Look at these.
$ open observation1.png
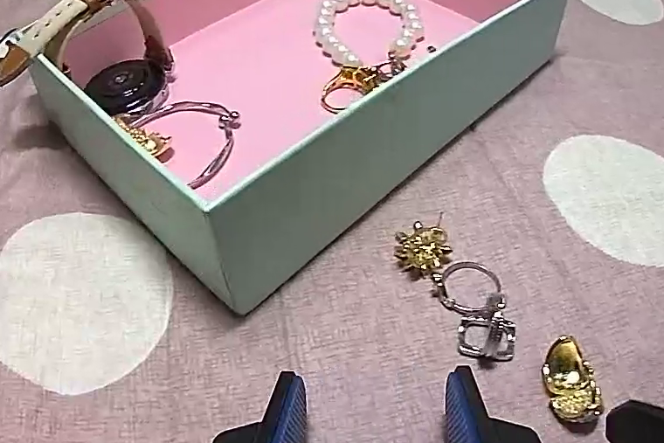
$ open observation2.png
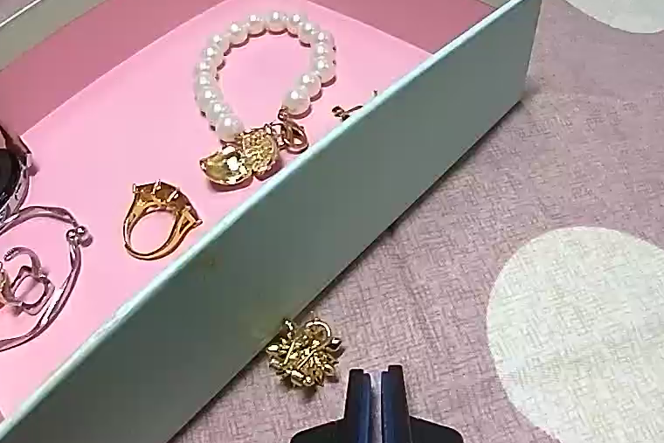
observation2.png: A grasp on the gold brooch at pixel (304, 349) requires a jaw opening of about 0.019 m.
